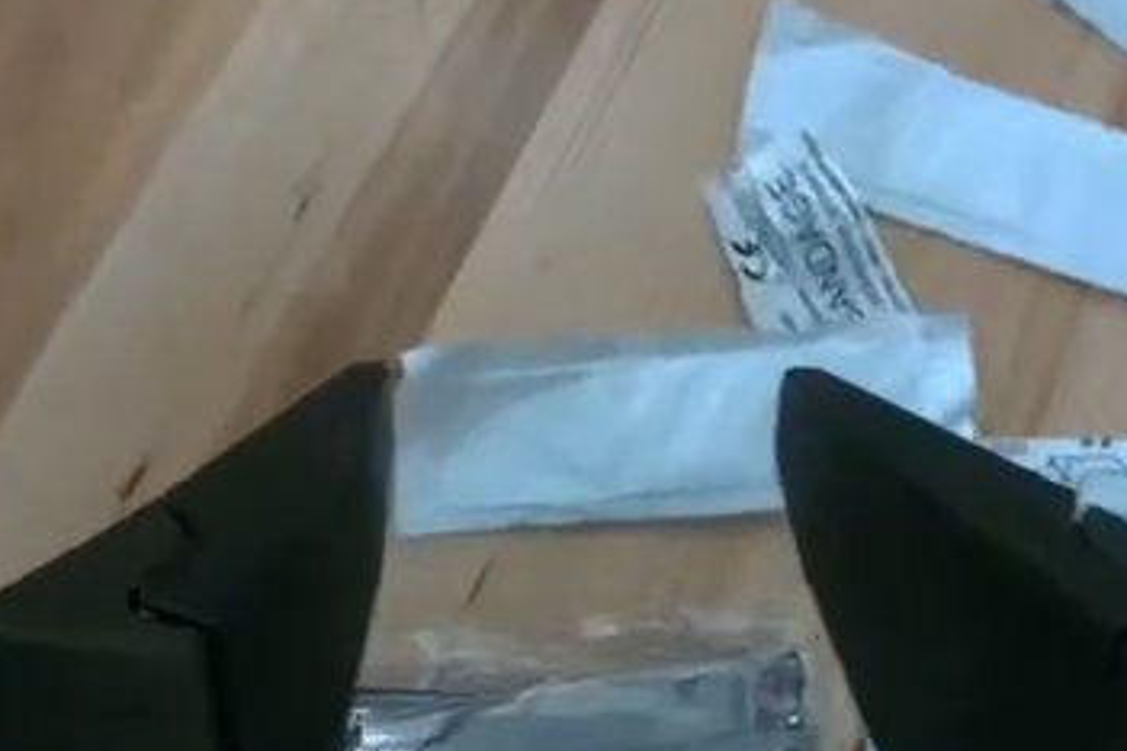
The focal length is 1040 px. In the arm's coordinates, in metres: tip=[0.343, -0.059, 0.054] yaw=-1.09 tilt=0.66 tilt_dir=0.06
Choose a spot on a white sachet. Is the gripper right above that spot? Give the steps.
White sachet: pixel (602, 428)
Going straight down, the gripper lands at: (477, 448)
Error right in the image ≈ 0.018 m
Error up in the image ≈ 0.003 m
Image right, in the arm's axes = (cos(yaw), sin(yaw)) = (cos(-1.09), sin(-1.09)) = (0.462, -0.887)
Image up, in the arm's axes = (-sin(yaw), cos(yaw)) = (0.887, 0.462)
Move = error right × image right + error up × image up = 0.018 × (0.462, -0.887) + 0.003 × (0.887, 0.462) = (0.011, -0.015) m
New position = tip + move = (0.343, -0.059) + (0.011, -0.015) = (0.354, -0.074) m
Length of the move = √(0.011² + (-0.015)²) = 0.019 m
Lined up (within 0.02 m)? 0.019 < 0.02, so yes
